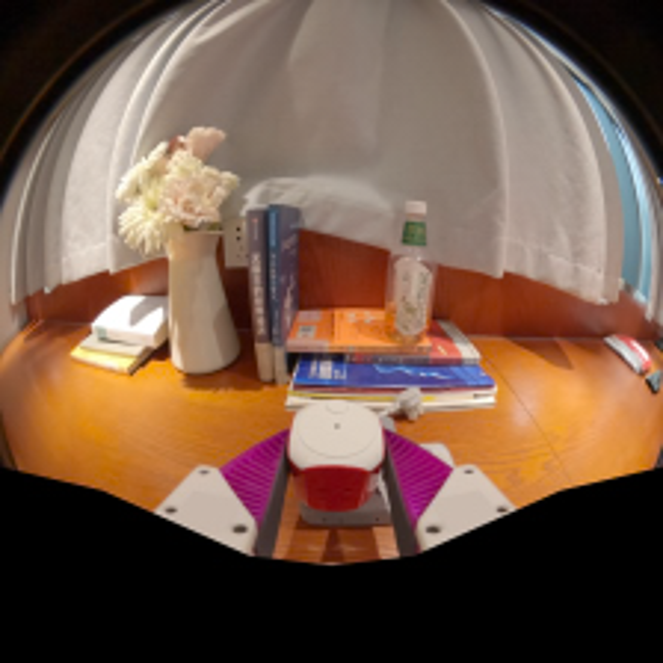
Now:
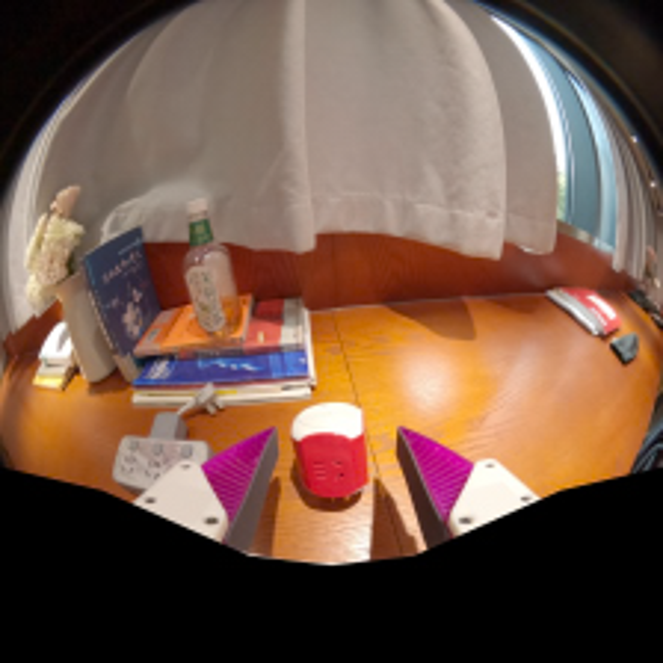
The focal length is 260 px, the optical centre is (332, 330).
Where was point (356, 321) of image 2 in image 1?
[494, 348]
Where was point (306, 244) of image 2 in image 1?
[500, 271]
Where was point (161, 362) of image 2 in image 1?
[322, 362]
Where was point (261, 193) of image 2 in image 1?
[469, 217]
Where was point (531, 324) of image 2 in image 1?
[600, 361]
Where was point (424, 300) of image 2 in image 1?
[532, 337]
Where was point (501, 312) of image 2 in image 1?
[581, 351]
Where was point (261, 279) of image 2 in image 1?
hidden
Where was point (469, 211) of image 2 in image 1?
[587, 266]
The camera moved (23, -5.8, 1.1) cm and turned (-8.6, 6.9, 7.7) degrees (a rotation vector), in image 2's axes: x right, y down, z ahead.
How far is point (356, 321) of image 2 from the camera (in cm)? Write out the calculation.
Match in image 1: (494, 348)
Lens distortion: too large to triangulate
Depth by eye ≈ 48.4 cm
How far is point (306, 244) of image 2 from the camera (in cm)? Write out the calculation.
Match in image 1: (500, 271)
Lens distortion: too large to triangulate
Depth by eye ≈ 31.9 cm
